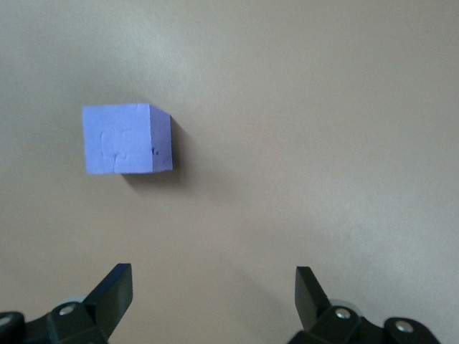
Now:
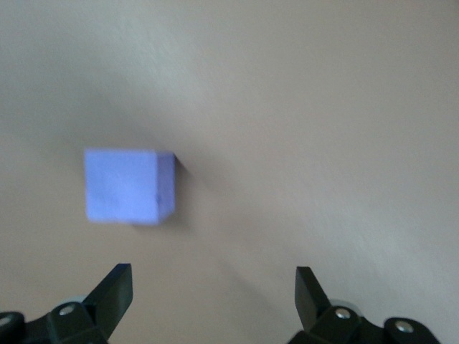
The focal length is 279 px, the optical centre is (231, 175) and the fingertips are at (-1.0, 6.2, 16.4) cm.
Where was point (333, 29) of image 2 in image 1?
out of view
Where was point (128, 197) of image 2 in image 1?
[125, 150]
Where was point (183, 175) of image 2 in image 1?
[180, 135]
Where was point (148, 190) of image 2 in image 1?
[143, 142]
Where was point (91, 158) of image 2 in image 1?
[88, 113]
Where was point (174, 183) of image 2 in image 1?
[171, 141]
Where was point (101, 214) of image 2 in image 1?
[99, 168]
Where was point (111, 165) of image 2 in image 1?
[107, 119]
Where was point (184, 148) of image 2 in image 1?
[179, 108]
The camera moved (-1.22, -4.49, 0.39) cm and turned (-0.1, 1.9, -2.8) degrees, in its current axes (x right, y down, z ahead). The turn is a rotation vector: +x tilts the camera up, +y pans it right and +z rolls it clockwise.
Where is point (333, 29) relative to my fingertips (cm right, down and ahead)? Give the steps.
Same point in image 1: out of view, so can't triangulate
Estimated depth ≈ 27.0 cm
Right of the camera = (x − centre x) × depth / focal length = (333 − 231) × 27.0 / 279 = 9.9 cm
Down from the camera = (y − centre y) × depth / focal length = (29 − 175) × 27.0 / 279 = -14.1 cm
From the fingertips = (right, down, depth) − fingertips = (9.9, -14.1, 27.0) − (-1.0, 6.2, 16.4) = (10.9, -20.3, 10.6) cm
Would the fingertips close on that exact spot? no
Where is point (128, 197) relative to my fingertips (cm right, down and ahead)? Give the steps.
Same point in image 1: (125, 150)
Lens distortion: small
With the camera's turn undone = (125, 150) rotated by (0.1, -1.9, 2.8) degrees = (116, 144)
Shift in y = 144 − 197 = -53 px
Pixels from centre = 144 − 175 = -31 px
Depth = (focal length × move down − pixels from centre × move ahead) / shift = (279 × (-4.49) − (-31) × 0.39) / (-53) = (-1252.71 − (-12.09)) / (-53) = -1240.62 / (-53) = 23.4 cm
Right of the camera = (x − centre x) × depth / focal length = (128 − 231) × 23.4 / 279 = -8.6 cm
Down from the camera = (y − centre y) × depth / focal length = (197 − 175) × 23.4 / 279 = 1.8 cm
From the fingertips = (right, down, depth) − fingertips = (-8.6, 1.8, 23.4) − (-1.0, 6.2, 16.4) = (-7.6, -4.4, 7.0) cm
Would the fingertips close on that exact spot? no
